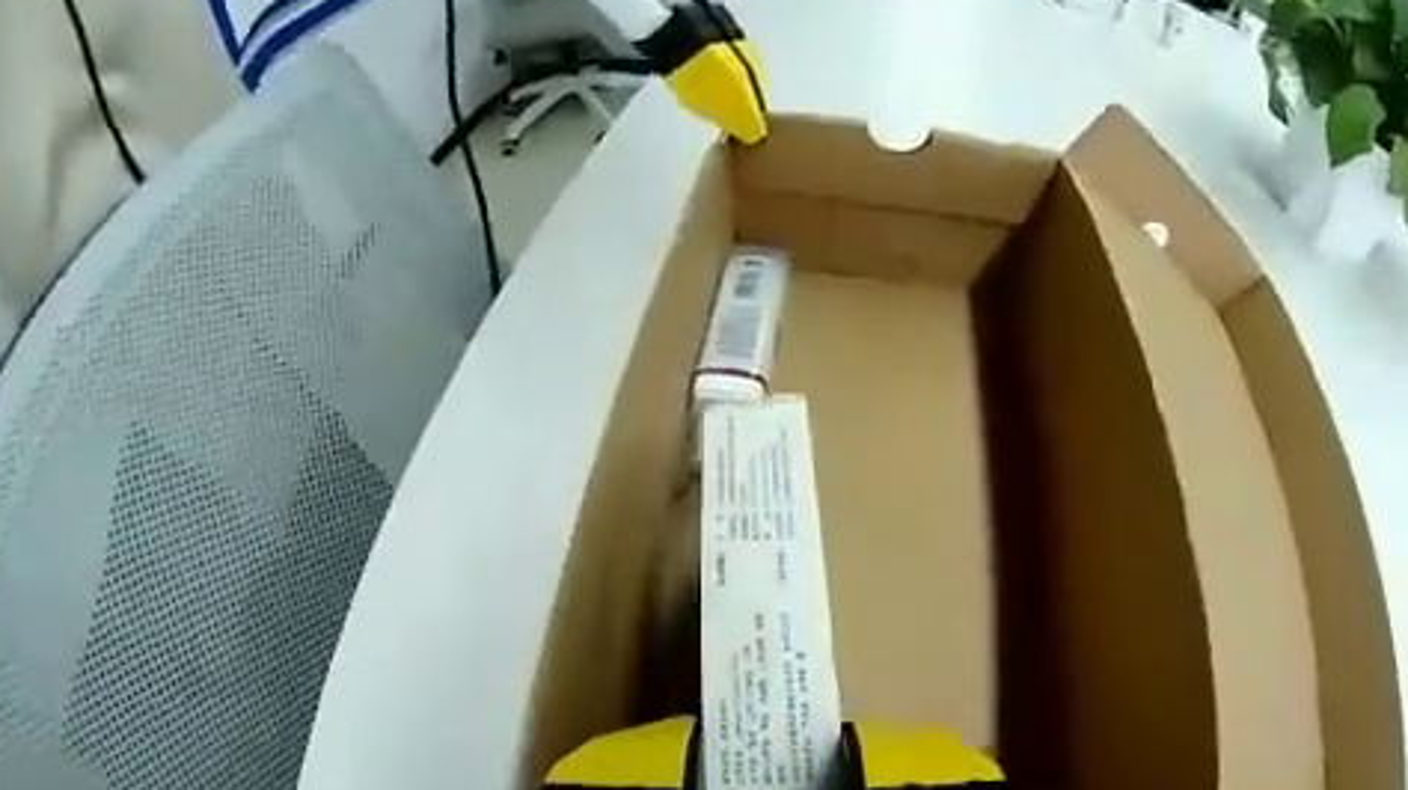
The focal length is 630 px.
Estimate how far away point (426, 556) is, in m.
0.221
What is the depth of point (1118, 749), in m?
0.144
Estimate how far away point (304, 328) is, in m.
0.223
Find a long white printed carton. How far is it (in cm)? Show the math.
Location: (767, 634)
Opposite edges: (702, 644), (833, 644)
Apparent span = 833 − 702 = 131 px
Physical span ≈ 2.6 cm
Depth = focal length × physical span ÷ apparent span = 630 × 2.6 ÷ 131 = 12.5 cm
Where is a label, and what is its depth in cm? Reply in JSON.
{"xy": [741, 319], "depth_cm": 25.4}
